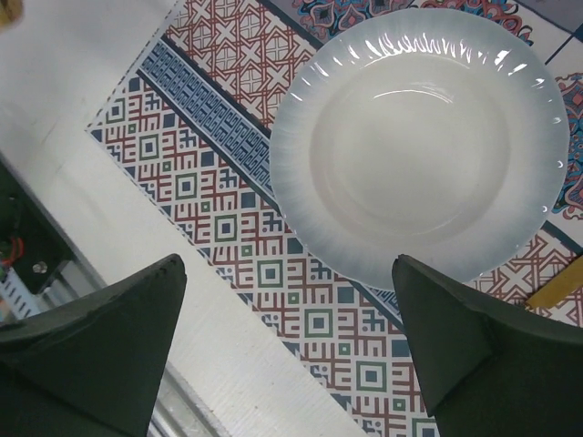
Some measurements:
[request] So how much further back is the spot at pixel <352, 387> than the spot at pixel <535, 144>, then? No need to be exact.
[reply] about 7 centimetres
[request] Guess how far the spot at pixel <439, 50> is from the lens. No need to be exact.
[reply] about 26 centimetres
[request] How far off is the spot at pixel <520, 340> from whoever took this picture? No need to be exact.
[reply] about 7 centimetres
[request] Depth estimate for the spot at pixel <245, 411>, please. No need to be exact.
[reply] about 33 centimetres
